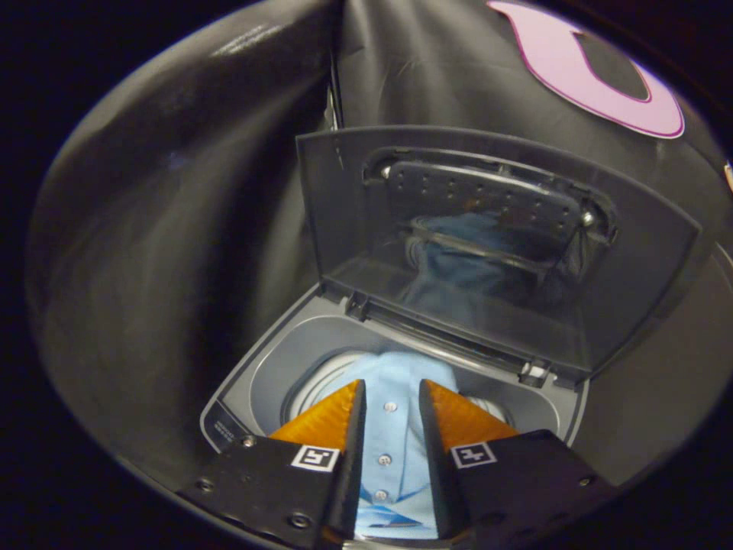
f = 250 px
1. The top-loading washing machine at (261, 378) — depth? Give it in mm. Answer in JSON.
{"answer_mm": 241}
2. what depth is the small label panel at (227, 435) at
Give it in mm. Answer in JSON.
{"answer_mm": 178}
3. Out of the spot at (345, 249) and the white inner drum at (318, 378), which is closer in? Answer in JSON.
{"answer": "spot at (345, 249)"}
4. ok so the spot at (469, 104) and the washing machine lid at (498, 251), which one is further away from the camera in this shot
Answer in JSON.
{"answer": "spot at (469, 104)"}
5. I'm checking: the spot at (217, 192) further than 200 mm from the camera? Answer in JSON.
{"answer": true}
6. Of the spot at (321, 421) and the spot at (235, 396), which sits deeper in the scene? Answer in JSON.
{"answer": "spot at (235, 396)"}
7. what depth is the spot at (376, 331) at
Give it in mm. Answer in JSON.
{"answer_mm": 283}
